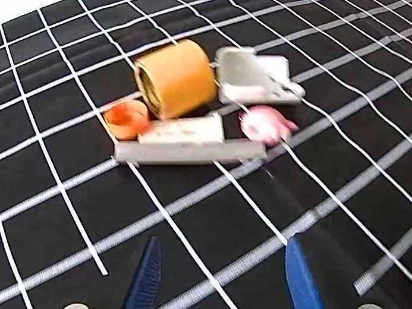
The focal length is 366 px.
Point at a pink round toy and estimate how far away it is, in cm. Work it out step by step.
Location: (264, 124)
Edges: (244, 111), (284, 140)
Size in the image = √((284 - 244)² + (140 - 111)²) = 49 px
True size ≈ 3.2 cm
Distance from the camera = focal length · true size / size in the image = 366 · 3.2 / 49 = 23.9 cm
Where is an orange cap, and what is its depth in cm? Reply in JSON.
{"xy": [125, 116], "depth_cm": 24.2}
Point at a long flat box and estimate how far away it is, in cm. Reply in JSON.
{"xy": [189, 145], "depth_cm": 23.0}
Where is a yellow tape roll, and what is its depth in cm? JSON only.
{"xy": [176, 76], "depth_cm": 22.9}
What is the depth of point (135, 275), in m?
0.09
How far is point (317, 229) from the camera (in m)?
0.21
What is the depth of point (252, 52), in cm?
28.5
